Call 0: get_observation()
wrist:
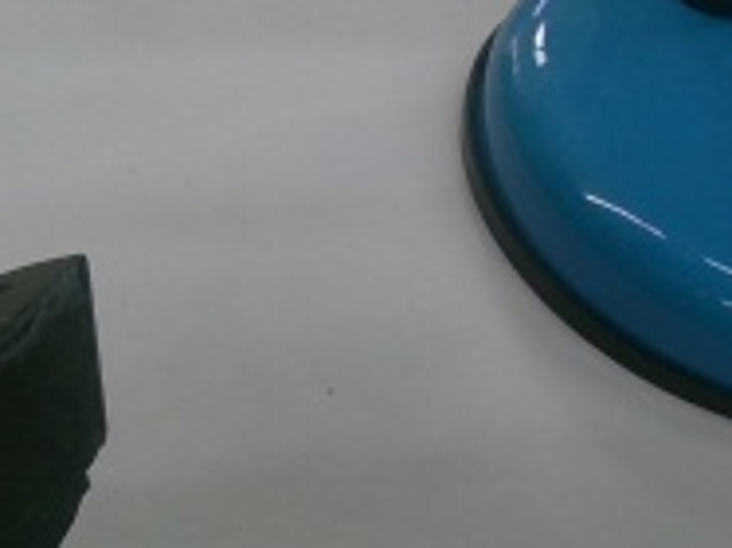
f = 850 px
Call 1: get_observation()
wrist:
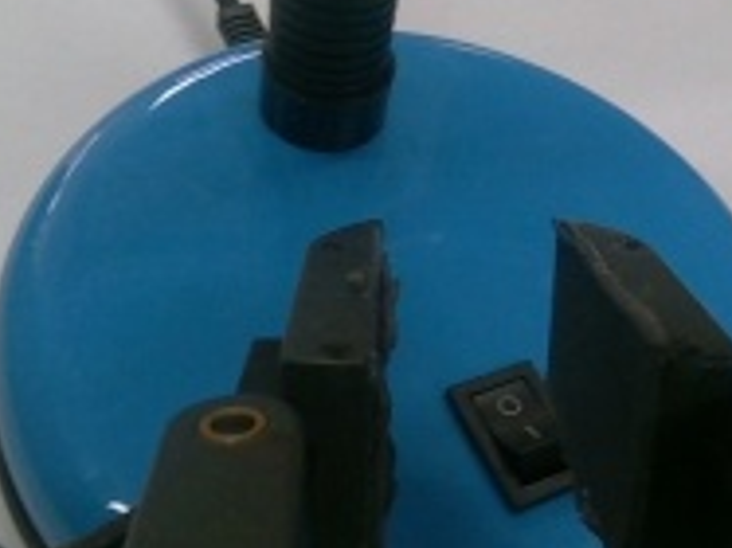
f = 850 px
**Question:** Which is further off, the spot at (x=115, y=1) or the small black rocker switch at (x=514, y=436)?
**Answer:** The spot at (x=115, y=1).

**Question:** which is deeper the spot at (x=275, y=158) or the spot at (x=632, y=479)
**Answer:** The spot at (x=275, y=158).

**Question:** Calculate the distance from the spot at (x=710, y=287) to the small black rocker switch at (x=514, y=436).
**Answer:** 0.051 m.

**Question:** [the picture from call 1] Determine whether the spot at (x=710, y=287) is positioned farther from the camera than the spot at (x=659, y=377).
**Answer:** Yes.

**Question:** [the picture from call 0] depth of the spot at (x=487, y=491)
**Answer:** 0.148 m.

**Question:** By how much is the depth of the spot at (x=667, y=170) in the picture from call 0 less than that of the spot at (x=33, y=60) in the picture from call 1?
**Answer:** 0.031 m.

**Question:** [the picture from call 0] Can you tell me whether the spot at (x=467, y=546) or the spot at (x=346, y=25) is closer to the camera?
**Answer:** The spot at (x=467, y=546).

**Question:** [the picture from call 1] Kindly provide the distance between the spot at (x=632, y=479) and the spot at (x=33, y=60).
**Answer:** 0.174 m.

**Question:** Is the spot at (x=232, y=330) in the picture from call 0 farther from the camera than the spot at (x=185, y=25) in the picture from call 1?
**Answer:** No.

